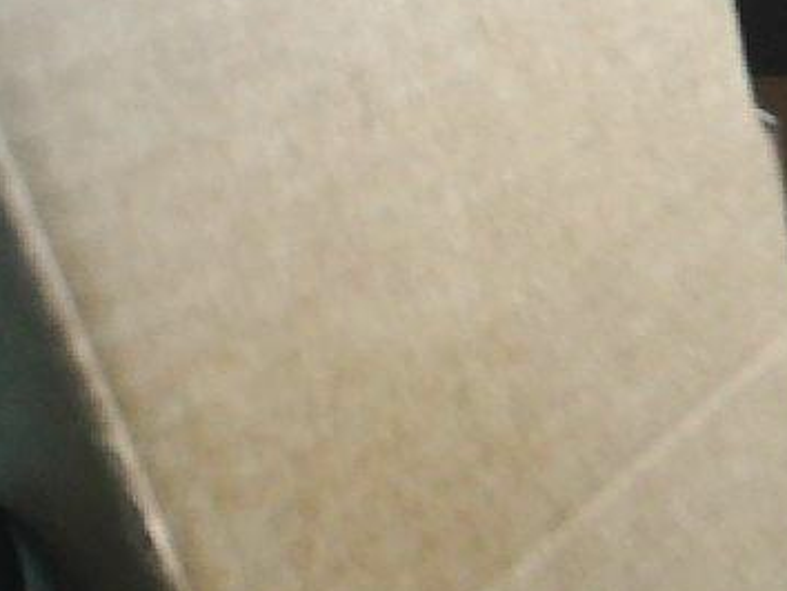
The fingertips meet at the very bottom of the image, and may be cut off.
| vertical fingertip jog to the brown box at (261,196) in wrist frame | Up: 43 millimeters. |
| the brown box at (261,196) side relative to gripper (left/right) | Left. |
